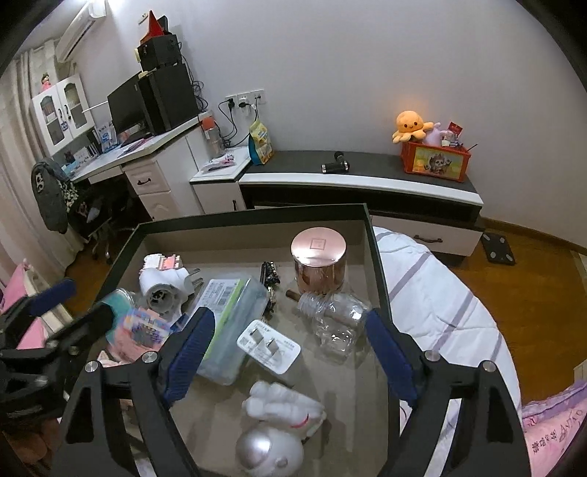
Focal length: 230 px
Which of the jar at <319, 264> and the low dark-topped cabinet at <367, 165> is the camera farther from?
The low dark-topped cabinet
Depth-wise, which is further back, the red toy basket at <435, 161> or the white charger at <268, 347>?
The red toy basket
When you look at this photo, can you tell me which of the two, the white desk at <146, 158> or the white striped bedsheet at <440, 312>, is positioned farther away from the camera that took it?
The white desk
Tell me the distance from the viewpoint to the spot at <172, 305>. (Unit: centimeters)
20.0 cm
